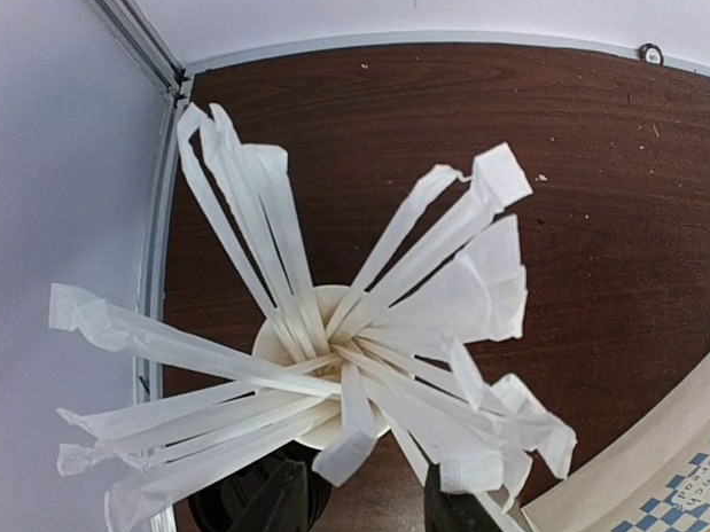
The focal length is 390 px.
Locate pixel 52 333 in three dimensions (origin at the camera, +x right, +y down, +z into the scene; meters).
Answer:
(-0.258, 0.054, 0.255)

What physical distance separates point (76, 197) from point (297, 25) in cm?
30.1

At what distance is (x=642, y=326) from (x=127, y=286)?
1.683 feet

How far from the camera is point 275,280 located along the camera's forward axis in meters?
0.146

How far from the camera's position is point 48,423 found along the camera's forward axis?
0.232 m

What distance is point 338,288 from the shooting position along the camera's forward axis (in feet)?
0.679

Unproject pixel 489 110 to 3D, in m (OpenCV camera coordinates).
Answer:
(0.131, -0.154, 0.345)

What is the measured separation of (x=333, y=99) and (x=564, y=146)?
235 mm

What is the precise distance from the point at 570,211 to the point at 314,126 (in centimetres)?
25.5

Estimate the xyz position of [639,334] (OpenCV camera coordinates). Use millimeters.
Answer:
(257, 59, 279)

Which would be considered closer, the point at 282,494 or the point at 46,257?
the point at 282,494

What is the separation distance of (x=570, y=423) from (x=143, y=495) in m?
0.311

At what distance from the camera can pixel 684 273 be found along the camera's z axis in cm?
28.5

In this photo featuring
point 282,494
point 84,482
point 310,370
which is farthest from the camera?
point 84,482

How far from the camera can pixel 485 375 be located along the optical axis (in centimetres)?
28.9

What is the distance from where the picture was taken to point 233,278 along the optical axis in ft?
1.086

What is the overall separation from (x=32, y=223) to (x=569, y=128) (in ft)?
1.637

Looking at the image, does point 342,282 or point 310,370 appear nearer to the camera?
point 310,370

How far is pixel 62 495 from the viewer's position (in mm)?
223

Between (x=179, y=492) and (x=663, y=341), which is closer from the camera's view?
(x=179, y=492)

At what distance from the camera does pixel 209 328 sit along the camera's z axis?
0.323 meters

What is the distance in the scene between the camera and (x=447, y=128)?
34.4 centimetres

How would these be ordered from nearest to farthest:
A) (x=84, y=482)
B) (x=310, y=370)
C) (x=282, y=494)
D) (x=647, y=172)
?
(x=282, y=494)
(x=310, y=370)
(x=84, y=482)
(x=647, y=172)
